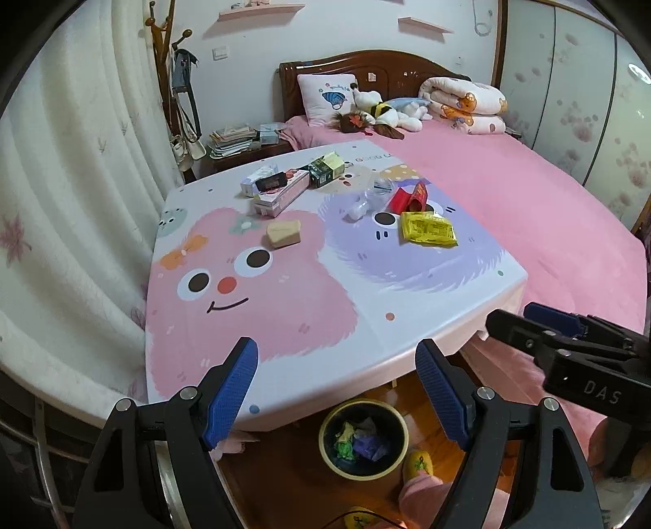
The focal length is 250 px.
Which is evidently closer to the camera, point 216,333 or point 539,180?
point 216,333

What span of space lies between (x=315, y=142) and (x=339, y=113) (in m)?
0.294

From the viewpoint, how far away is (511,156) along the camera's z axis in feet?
3.828

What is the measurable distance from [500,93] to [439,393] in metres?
2.335

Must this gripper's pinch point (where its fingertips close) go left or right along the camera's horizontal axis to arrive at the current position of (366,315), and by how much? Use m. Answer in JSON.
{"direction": "right", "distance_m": 0.046}

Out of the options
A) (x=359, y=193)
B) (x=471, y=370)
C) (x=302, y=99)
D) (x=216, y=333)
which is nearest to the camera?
(x=216, y=333)

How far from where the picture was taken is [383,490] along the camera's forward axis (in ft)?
2.036

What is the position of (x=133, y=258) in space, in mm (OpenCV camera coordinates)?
(-473, -45, 450)

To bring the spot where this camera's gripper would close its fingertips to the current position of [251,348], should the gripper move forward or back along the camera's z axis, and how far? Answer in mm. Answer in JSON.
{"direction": "back", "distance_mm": 22}

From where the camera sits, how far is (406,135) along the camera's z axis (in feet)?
3.916

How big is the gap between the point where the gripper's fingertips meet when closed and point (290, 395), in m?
0.189

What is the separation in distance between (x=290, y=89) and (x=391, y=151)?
32.91 inches

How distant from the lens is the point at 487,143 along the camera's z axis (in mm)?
1266

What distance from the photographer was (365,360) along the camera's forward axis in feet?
0.993

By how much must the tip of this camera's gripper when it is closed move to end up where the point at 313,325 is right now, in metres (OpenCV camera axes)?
(-0.028, 0.031, 0.205)

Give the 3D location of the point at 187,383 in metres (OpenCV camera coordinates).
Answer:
(-0.201, 0.145, 0.278)

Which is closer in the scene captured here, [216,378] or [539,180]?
[216,378]

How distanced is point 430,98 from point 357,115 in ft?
2.747

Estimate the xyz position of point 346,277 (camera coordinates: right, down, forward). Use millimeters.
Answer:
(20, 0, 388)

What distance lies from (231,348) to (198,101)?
156.9 cm

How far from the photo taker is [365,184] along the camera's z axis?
562 millimetres

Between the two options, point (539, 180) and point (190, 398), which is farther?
point (539, 180)

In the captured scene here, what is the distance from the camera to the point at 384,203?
48.0 centimetres

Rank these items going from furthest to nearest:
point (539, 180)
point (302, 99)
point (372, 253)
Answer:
point (302, 99) → point (539, 180) → point (372, 253)

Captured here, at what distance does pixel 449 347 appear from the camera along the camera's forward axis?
1.266 ft

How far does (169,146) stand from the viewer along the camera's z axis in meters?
0.900

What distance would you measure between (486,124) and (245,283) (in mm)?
1994
